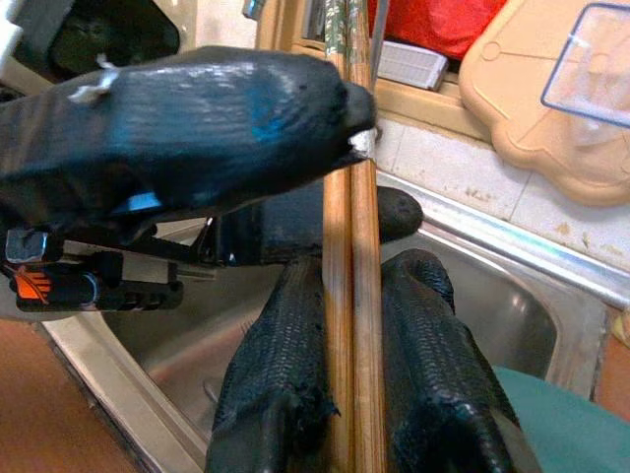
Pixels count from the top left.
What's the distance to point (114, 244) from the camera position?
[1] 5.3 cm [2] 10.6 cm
2
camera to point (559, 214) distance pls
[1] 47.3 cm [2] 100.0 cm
1
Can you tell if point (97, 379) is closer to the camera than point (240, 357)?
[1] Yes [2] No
2
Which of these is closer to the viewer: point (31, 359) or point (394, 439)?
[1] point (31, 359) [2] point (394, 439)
2
